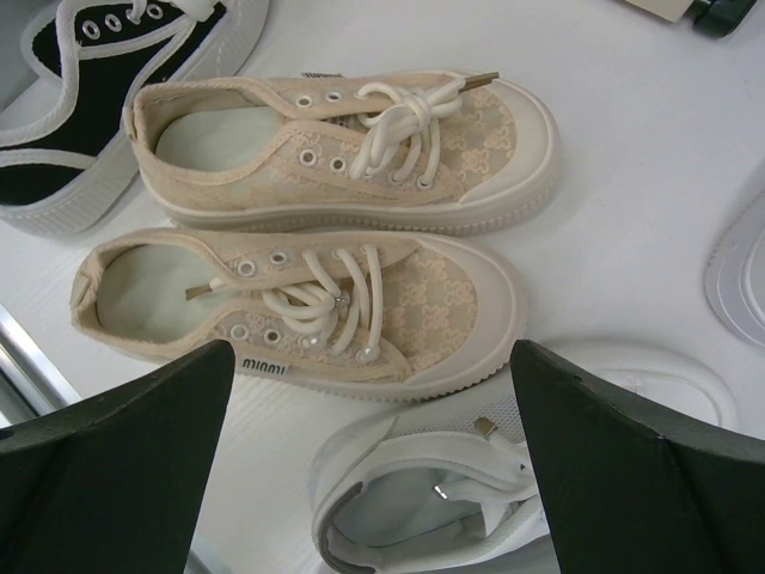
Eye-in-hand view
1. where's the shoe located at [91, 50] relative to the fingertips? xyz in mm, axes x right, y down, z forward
-151, -148, 98
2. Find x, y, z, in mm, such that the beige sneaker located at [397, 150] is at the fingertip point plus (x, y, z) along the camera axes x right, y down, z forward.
11, -89, 78
